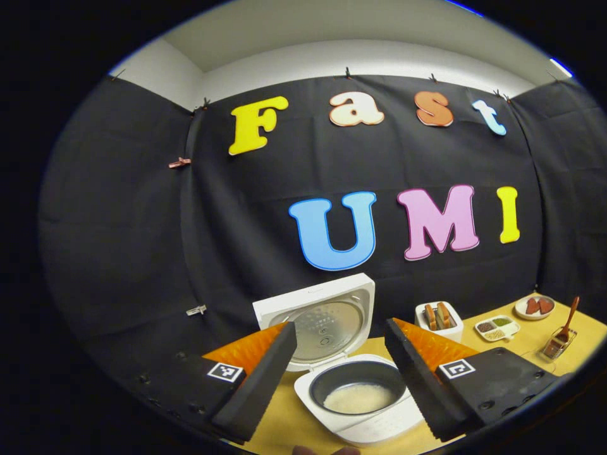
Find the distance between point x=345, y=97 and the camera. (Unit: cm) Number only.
73.5
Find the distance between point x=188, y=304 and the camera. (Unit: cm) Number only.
70.5
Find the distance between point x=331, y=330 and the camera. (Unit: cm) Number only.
36.2
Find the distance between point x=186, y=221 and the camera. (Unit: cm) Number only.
80.0
